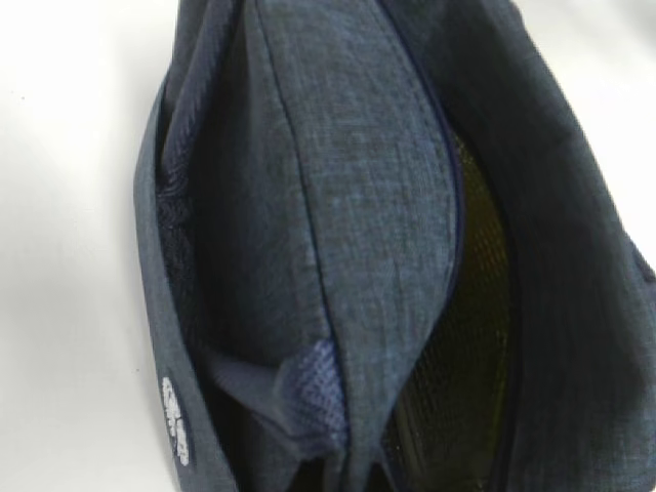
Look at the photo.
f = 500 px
1. Along the viewing direction, how far away is the surface at (12, 162), in inches? Return JSON.
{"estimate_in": 12.6}
2. Along the viewing direction, how far away is the surface at (153, 26), in inches? Return JSON.
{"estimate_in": 14.4}
3. Along the viewing direction, how far away is the surface at (11, 93), in inches? Return JSON.
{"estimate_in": 13.1}
4. Along the viewing direction, how far away is the surface at (618, 125), in inches? Return JSON.
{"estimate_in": 16.9}
5. Along the viewing direction, how far away is the surface at (108, 448), in inches? Return JSON.
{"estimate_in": 11.3}
